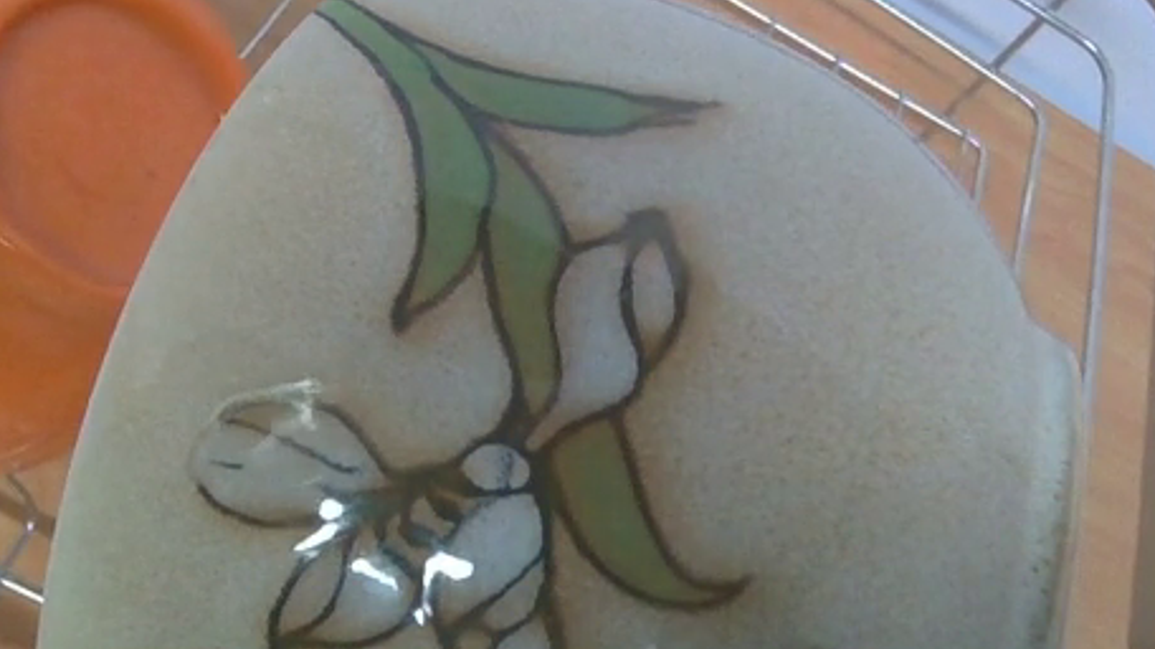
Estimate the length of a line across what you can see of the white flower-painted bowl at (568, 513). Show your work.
True span ≈ 6.9 cm
Edges: (106, 363), (1054, 641)
Span in the image = sqrt((1054 - 106)^2 + (641 - 363)^2) = 988 px
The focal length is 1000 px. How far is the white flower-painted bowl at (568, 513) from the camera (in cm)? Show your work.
Distance from the camera = focal length * true span / span in the image = 1000 * 6.9 / 988 = 7.0 cm
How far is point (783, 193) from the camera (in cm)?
7.3
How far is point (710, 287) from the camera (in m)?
0.069
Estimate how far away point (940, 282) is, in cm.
7.4
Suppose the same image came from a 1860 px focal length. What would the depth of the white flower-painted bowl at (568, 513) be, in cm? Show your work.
Distance from the camera = focal length * true span / span in the image = 1860 * 6.9 / 988 = 13.0 cm
